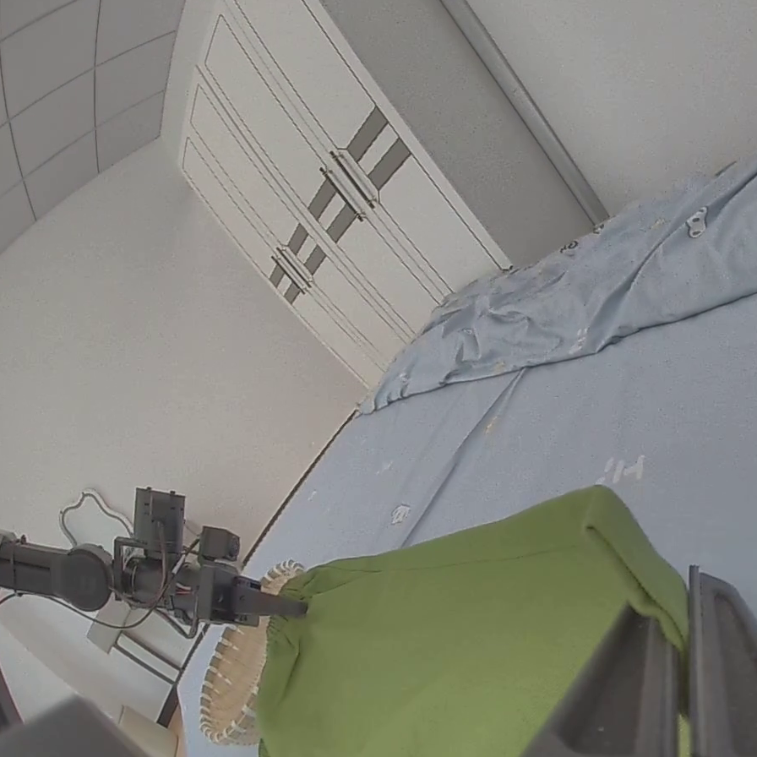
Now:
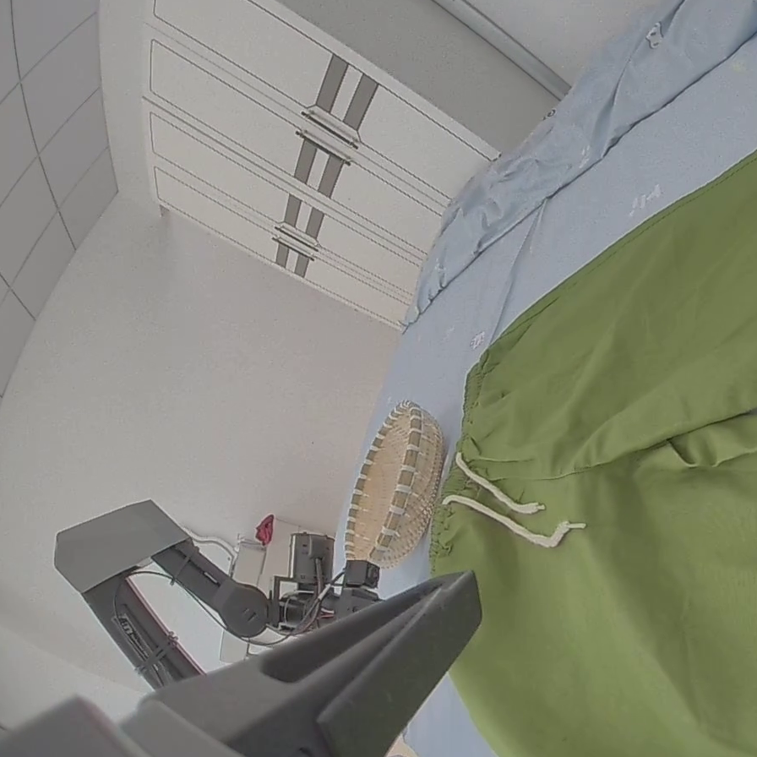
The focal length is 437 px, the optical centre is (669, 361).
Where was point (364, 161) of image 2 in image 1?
[377, 222]
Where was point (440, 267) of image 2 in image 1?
[406, 376]
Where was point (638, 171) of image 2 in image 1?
[627, 409]
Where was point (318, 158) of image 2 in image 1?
[335, 201]
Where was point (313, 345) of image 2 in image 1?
[282, 369]
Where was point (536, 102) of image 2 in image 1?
[568, 220]
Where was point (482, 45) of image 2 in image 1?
[531, 144]
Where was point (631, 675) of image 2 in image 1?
out of view
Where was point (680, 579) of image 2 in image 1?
out of view
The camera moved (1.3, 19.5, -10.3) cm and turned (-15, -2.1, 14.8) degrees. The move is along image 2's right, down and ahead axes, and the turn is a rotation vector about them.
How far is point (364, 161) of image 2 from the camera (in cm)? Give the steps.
In image 1: (377, 222)
Lens distortion: too large to triangulate
Depth by eye ≈ 131.9 cm
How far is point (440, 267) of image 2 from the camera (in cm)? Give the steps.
In image 1: (406, 376)
Lens distortion: too large to triangulate
Depth by eye ≈ 108.2 cm
